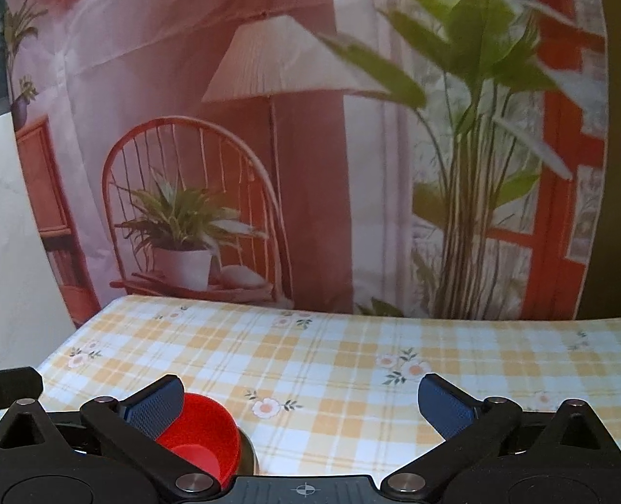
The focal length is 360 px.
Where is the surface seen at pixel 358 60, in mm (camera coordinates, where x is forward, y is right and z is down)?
(452, 67, -271)

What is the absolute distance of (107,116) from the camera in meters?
0.60

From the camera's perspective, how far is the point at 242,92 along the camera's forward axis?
0.52 m

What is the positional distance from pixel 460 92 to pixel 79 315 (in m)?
1.07

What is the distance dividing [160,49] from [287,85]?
0.25m

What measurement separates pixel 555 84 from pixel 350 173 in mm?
341

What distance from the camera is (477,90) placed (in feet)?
1.38

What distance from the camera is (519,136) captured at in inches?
16.72

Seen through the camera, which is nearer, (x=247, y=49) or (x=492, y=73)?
(x=492, y=73)

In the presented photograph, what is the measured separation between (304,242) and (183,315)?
0.24m

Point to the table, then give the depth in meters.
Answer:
(367, 365), 0.423 meters

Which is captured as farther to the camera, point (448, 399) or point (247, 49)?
point (247, 49)

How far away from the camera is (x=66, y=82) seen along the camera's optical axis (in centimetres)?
59.1

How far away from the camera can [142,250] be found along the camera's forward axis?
0.71 meters

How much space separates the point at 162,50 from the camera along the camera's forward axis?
517 mm

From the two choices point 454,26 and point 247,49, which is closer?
point 454,26

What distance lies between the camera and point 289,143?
534mm

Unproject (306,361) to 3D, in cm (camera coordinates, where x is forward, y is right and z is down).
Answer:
(44.2, -0.5, 13.8)
